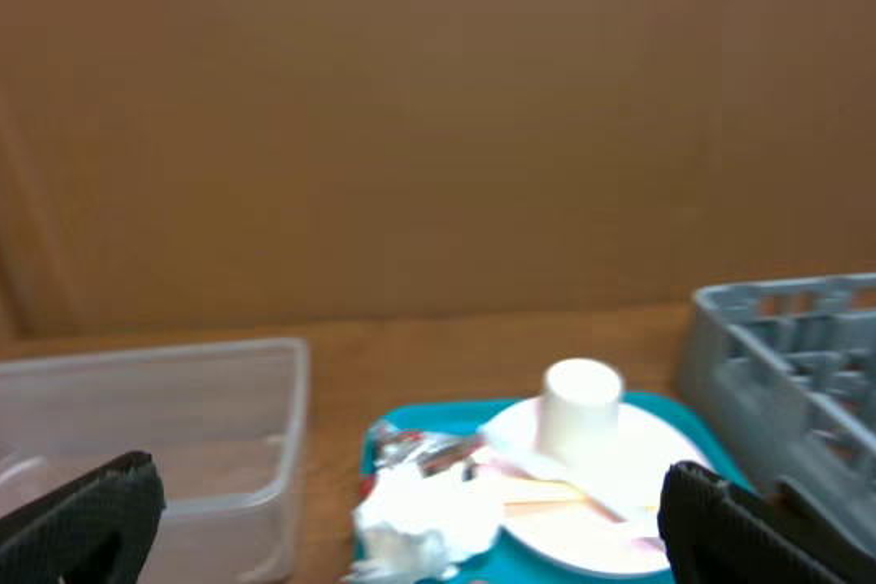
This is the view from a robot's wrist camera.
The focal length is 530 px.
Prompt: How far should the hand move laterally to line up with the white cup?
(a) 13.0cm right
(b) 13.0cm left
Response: a

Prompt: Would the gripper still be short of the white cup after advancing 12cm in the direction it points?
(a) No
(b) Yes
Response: b

